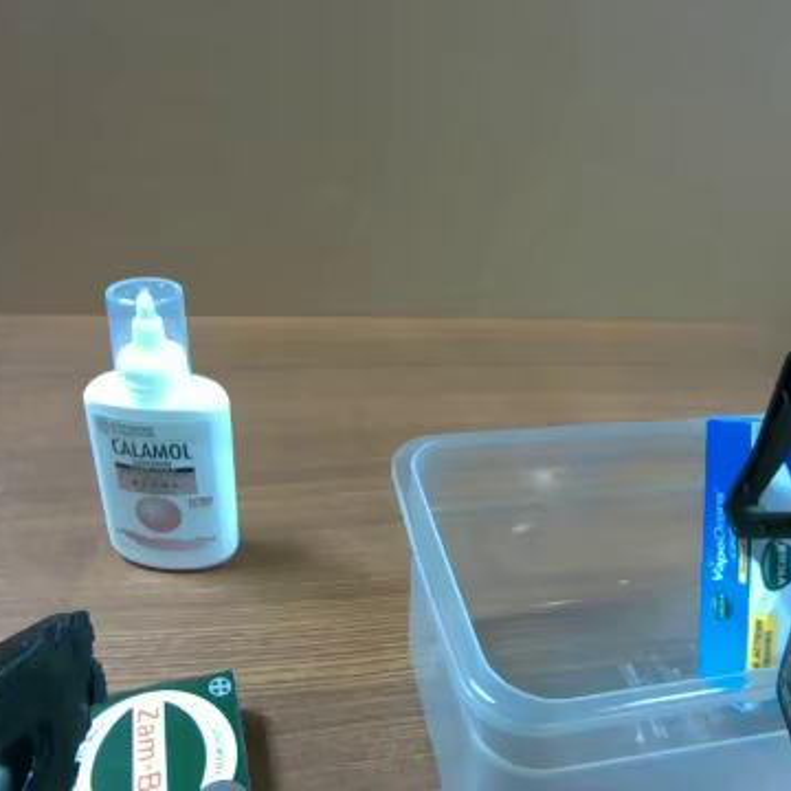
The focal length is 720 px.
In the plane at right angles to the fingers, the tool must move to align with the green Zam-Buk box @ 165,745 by 9.2 cm left and 13.6 cm down.
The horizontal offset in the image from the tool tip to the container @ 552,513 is 5.0 cm right.
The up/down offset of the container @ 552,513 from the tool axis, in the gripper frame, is 12.0 cm down.
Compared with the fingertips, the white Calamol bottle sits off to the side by 11.8 cm left.
